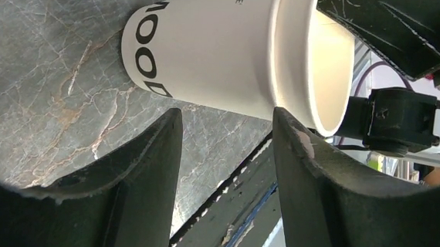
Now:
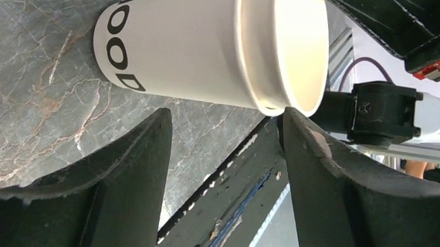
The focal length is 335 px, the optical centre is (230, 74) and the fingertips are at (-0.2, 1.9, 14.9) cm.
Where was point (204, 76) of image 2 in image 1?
[232, 89]
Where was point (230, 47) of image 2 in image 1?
[261, 64]
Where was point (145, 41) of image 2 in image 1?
[174, 52]
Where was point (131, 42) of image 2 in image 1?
[159, 53]
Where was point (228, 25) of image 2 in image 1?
[262, 42]
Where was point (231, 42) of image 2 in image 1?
[263, 58]
